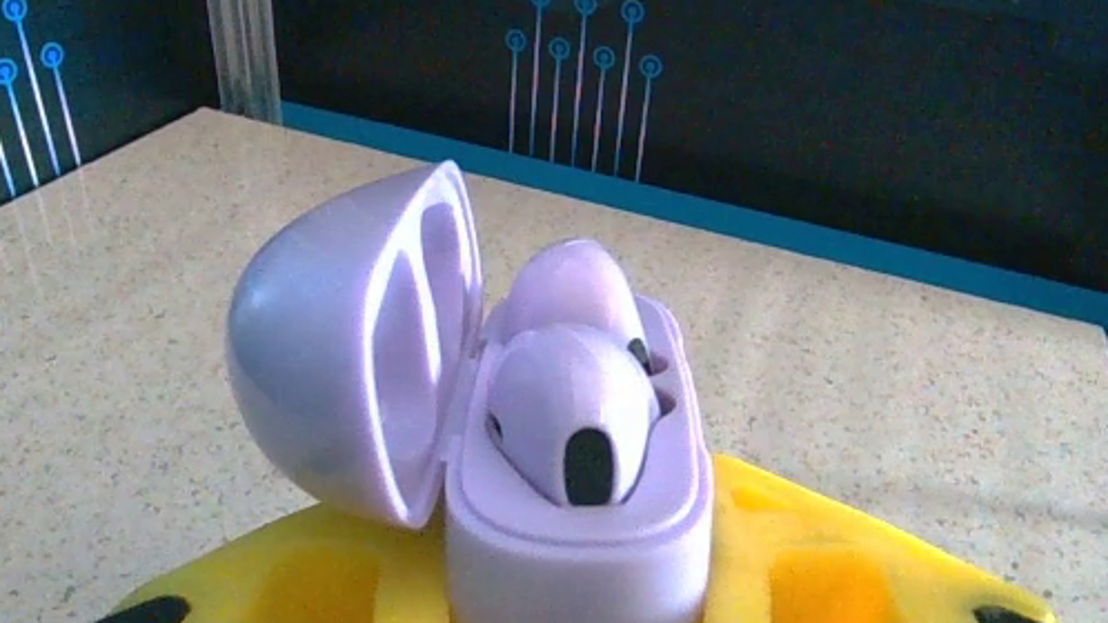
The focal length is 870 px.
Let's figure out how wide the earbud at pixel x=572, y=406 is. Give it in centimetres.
1.2 cm
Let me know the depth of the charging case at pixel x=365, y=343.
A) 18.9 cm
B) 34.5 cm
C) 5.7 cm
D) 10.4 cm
C)
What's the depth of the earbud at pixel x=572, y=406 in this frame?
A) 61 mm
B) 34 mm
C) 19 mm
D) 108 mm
A)
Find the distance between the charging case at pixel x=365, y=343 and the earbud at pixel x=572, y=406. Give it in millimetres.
15 mm
